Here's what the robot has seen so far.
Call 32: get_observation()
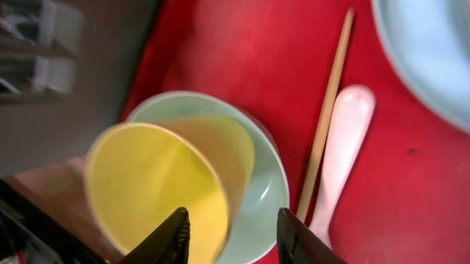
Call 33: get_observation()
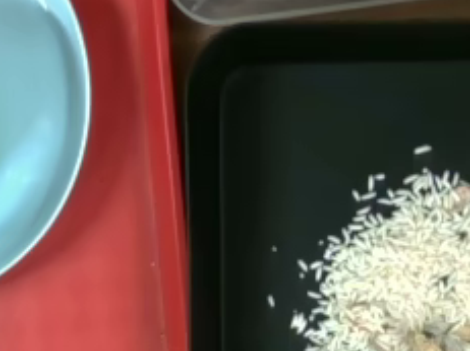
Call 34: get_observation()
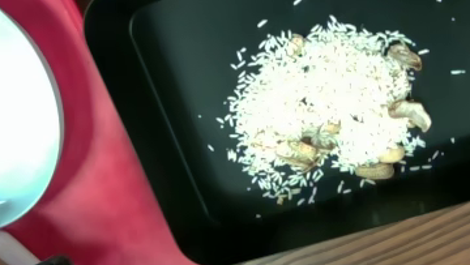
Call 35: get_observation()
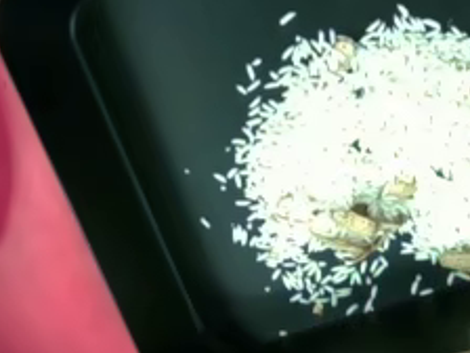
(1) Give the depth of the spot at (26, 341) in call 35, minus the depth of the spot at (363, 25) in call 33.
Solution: 7.2 centimeters
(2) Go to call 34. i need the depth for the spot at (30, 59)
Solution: 30.8 centimeters
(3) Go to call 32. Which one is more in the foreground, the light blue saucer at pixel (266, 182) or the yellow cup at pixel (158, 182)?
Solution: The yellow cup
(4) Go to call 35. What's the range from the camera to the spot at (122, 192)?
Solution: 29.4 centimeters
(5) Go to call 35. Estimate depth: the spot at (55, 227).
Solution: 31.6 centimeters
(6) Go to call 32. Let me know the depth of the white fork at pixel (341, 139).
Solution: 15.0 centimeters
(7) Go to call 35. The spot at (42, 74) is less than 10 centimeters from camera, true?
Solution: No
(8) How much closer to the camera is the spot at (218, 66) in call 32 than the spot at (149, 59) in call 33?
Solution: 11.5 centimeters
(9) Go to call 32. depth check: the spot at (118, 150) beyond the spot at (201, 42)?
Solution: No
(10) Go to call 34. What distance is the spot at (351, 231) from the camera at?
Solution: 26.9 centimeters
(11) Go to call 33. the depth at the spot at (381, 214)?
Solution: 28.8 centimeters
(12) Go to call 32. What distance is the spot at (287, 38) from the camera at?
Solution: 15.3 centimeters
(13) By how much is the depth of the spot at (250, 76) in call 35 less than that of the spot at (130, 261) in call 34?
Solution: 6.4 centimeters
